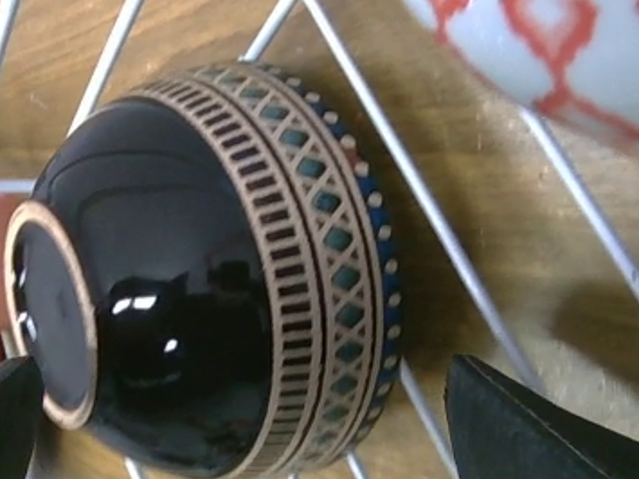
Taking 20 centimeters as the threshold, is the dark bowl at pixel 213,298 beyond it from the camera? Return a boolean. false
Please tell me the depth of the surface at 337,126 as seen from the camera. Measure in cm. 15.9
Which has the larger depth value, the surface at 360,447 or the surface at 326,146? surface at 360,447
